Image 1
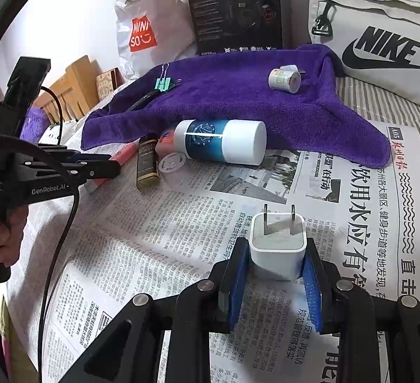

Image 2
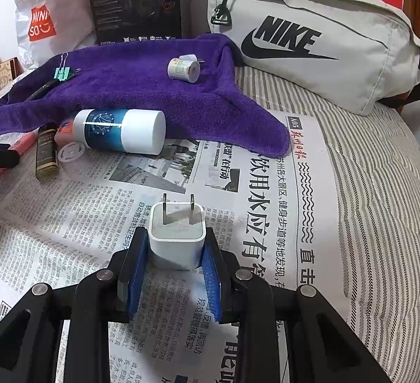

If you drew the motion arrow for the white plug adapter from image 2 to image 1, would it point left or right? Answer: right
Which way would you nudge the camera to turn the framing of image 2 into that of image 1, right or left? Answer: left
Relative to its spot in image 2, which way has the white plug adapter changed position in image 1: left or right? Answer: right
